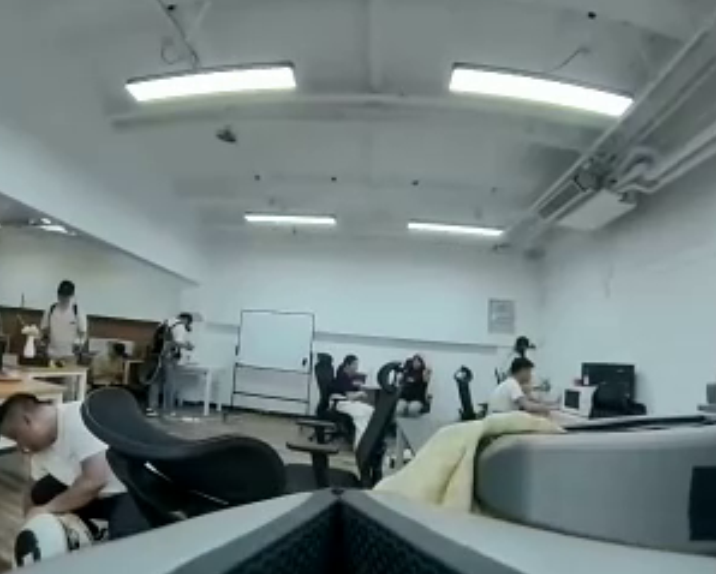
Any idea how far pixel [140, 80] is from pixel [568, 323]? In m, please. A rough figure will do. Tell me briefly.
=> ~6.0 meters
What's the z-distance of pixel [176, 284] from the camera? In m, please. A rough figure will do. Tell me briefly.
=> Roughly 6.2 meters from the viewpoint.
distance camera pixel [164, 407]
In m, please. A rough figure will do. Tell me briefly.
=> I'd say 5.3 meters.
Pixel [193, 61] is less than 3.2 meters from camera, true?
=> yep
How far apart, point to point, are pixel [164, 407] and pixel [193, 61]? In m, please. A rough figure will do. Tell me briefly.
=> Best guess: 5.1 meters.
